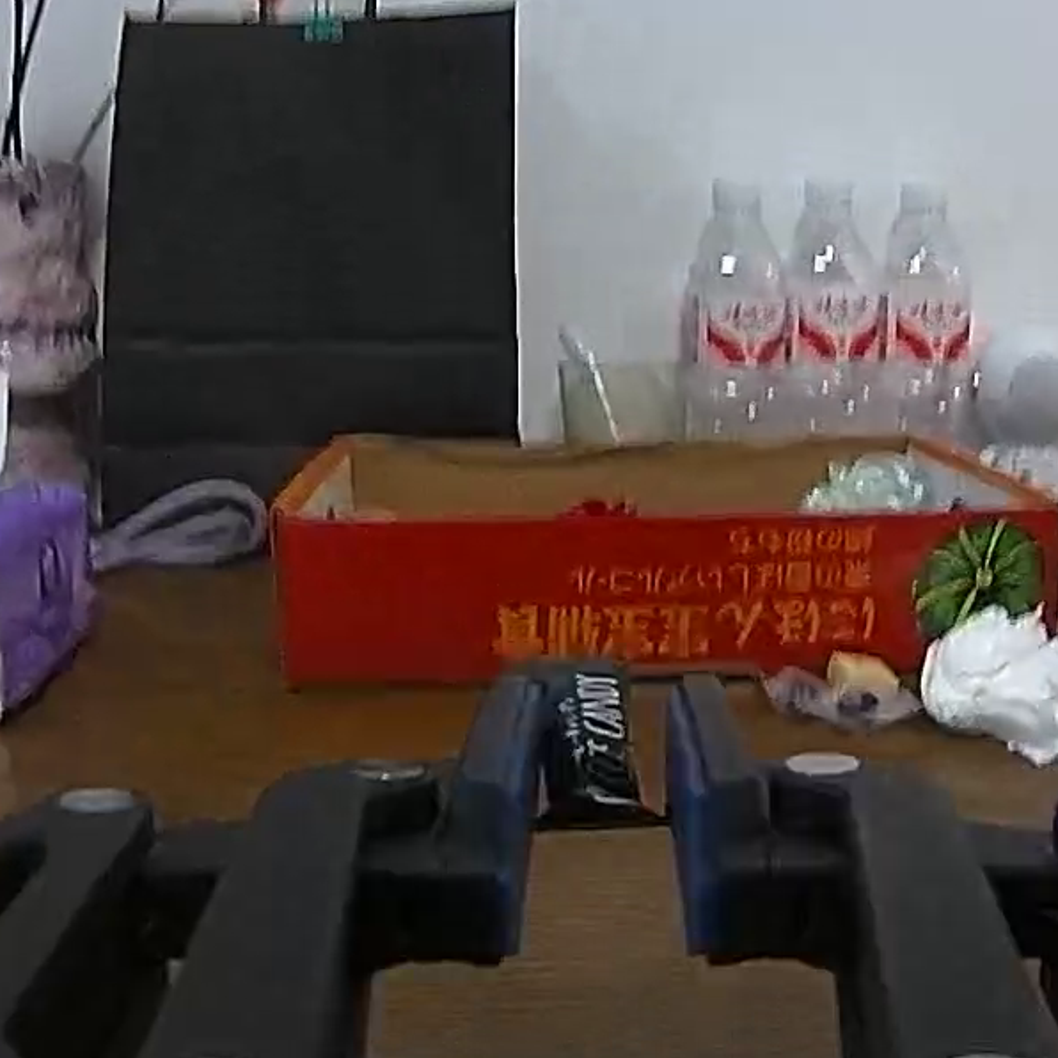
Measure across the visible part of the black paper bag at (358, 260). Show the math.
True span ≈ 24.4 cm
Edge pixels: (106, 264), (513, 259)
Span in pixels = √((513 - 106)² + (264 - 259)²) = 407 px
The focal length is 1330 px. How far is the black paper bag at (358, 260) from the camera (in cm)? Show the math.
Distance = focal length × true span / span in pixels = 1330 × 24.4 / 407 = 79.7 cm
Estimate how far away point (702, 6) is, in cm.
86.7
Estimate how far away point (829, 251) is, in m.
0.857
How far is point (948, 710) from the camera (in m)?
0.450
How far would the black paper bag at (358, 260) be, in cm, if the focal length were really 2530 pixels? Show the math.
Distance = focal length × true span / span in pixels = 2530 × 24.4 / 407 = 151.7 cm
